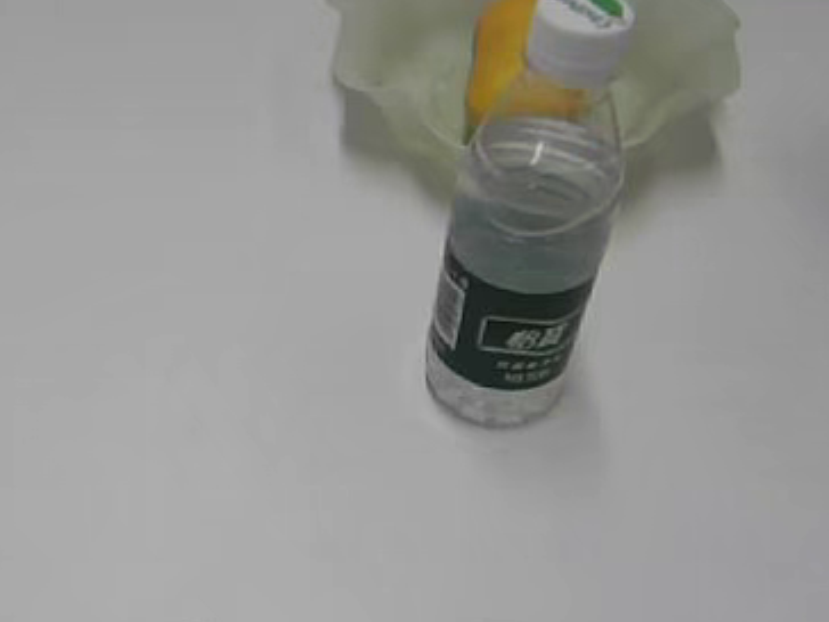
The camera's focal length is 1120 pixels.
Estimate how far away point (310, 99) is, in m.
0.610
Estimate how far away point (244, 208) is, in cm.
54.5
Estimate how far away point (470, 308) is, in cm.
41.2
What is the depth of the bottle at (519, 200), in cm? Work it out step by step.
Real size ≈ 5.4 cm
Edges: (456, 185), (608, 223)
Size in the image = sqrt((608 - 456)^2 + (223 - 185)^2) = 157 px
Distance from the camera = focal length * real size / size in the image = 1120 * 5.4 / 157 = 38.5 cm
